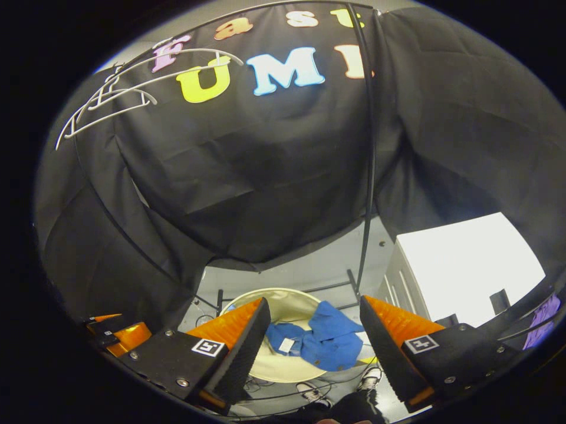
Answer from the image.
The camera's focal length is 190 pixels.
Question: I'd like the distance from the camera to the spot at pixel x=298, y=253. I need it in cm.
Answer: 124.2 centimeters

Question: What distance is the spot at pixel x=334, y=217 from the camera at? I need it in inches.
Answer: 48.6 inches

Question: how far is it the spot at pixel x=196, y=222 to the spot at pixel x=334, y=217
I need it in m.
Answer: 0.907 meters

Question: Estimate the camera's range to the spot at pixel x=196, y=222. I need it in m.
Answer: 1.106 meters

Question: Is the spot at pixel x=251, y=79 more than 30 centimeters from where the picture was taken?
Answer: Yes

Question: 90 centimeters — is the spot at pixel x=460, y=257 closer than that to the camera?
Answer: Yes

